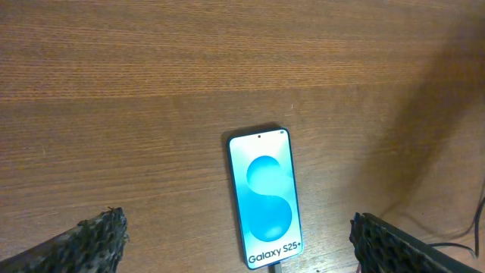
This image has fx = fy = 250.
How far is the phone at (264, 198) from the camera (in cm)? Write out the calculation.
Real span: about 7.5 cm
Opposite edges: (236, 203), (296, 193)
Span in pixels = sqrt((296 - 236)^2 + (203 - 193)^2) = 61 px
Distance from the camera = focal length * real span / span in pixels = 250 * 7.5 / 61 = 30.7 cm
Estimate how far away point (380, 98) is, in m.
0.35
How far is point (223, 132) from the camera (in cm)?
27.8
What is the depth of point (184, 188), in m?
0.27
